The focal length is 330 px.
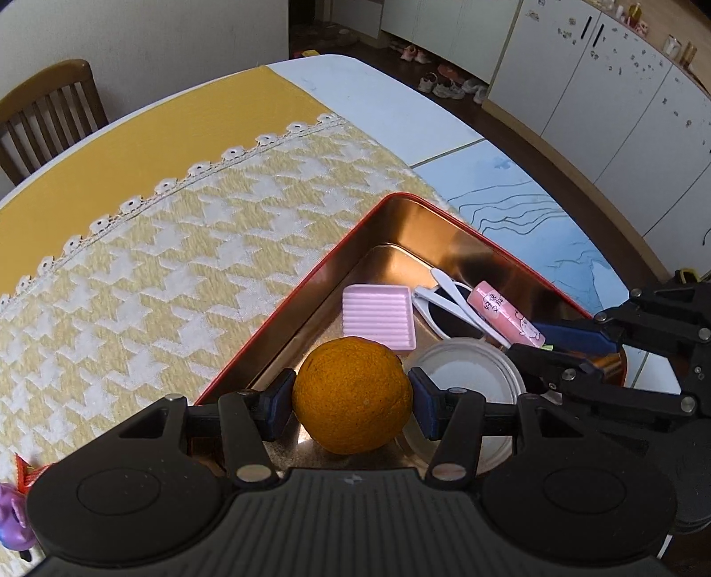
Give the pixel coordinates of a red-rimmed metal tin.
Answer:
[361, 250]

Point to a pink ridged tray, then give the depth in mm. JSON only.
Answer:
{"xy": [378, 317], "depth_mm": 201}

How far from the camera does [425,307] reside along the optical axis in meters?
0.203

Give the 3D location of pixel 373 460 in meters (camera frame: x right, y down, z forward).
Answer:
(0.011, 0.087, 0.161)

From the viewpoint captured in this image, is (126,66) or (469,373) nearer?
(469,373)

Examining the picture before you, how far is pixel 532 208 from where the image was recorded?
28.6cm

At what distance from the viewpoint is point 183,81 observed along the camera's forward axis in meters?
0.818

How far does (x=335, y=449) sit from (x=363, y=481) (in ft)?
0.239

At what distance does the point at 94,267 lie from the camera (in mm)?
211

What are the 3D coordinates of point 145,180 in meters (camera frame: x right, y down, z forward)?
(-0.194, -0.108, 0.254)

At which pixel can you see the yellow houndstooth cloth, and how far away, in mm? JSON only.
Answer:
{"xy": [156, 266], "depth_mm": 217}

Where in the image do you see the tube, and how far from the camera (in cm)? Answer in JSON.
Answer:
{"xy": [507, 314], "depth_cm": 18.1}

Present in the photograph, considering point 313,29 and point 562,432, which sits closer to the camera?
point 562,432

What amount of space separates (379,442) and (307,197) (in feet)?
0.644

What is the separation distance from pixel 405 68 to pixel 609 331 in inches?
93.89

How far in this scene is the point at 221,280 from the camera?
0.217 metres

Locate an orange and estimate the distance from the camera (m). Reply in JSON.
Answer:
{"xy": [351, 395], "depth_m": 0.120}

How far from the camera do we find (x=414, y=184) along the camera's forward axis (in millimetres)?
275

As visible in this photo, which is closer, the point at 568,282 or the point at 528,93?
the point at 568,282

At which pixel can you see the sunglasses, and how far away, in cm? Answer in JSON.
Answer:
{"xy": [449, 306], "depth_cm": 19.3}

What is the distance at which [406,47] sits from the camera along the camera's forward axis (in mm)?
1868

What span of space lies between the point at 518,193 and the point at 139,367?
359mm

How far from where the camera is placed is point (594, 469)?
49mm
